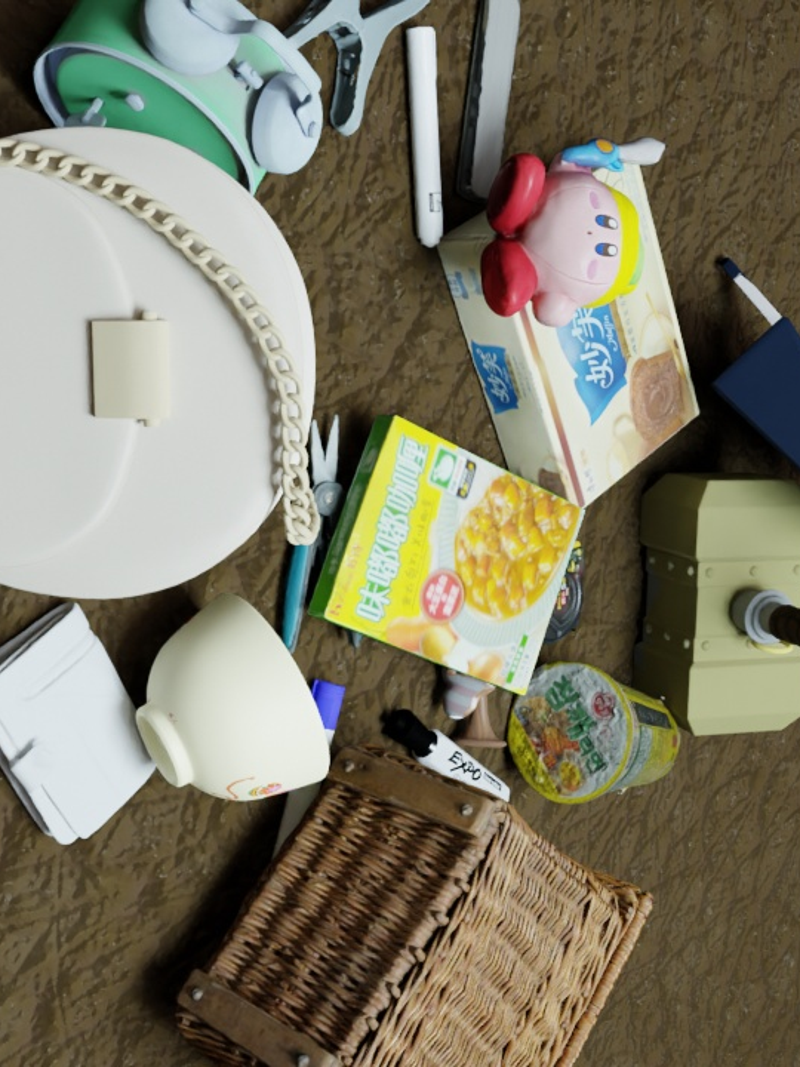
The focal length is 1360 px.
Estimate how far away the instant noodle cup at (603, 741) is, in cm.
98.8
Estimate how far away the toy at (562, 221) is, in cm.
84.6
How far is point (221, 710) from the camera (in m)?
0.714
